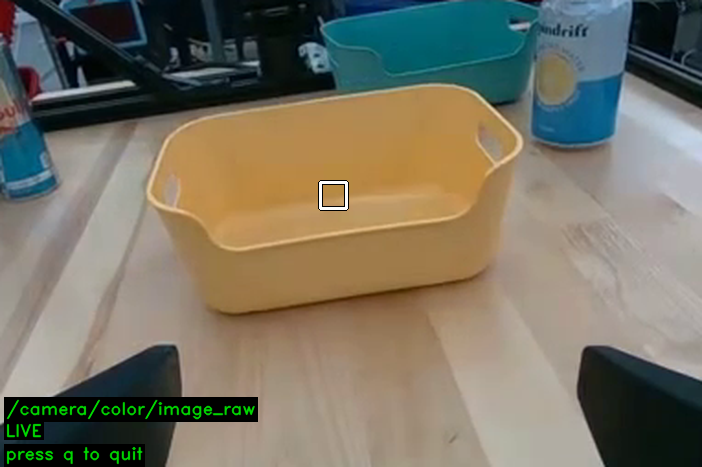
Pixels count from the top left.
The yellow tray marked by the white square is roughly 17.9 centimetres across.
